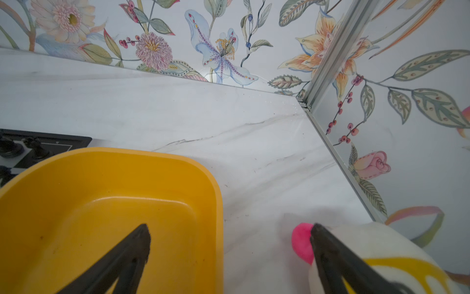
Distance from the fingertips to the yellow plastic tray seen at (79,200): 17.3cm.
